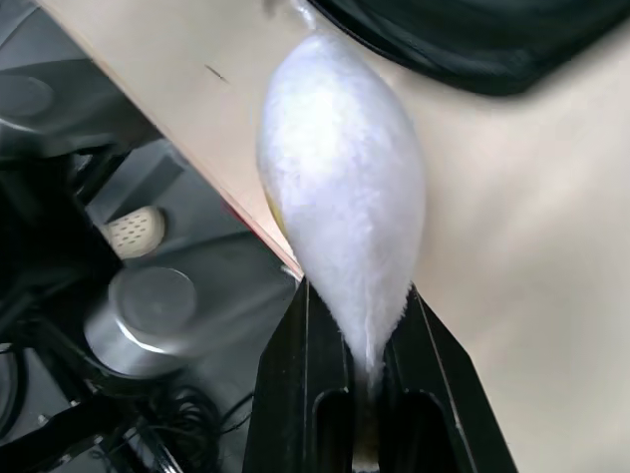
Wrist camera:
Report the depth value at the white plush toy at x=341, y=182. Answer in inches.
2.5 in
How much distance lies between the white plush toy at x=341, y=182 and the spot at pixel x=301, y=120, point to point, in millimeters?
14 mm
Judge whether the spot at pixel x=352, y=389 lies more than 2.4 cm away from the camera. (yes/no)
yes
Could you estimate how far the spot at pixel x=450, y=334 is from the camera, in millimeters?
65 mm
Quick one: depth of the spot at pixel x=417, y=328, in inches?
2.5 in
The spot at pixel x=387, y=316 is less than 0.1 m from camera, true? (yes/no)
yes
